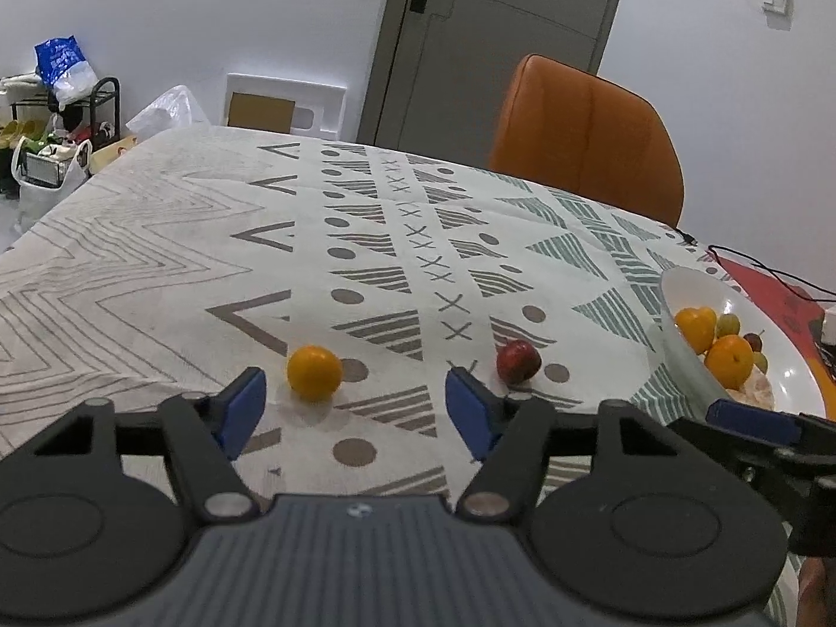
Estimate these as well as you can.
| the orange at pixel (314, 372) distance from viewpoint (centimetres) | 18.6 |
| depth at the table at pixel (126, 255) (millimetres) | 241 |
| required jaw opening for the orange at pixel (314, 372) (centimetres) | 2.5 |
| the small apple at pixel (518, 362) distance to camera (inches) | 8.5 |
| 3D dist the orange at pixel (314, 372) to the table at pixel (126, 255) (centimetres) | 14.4 |
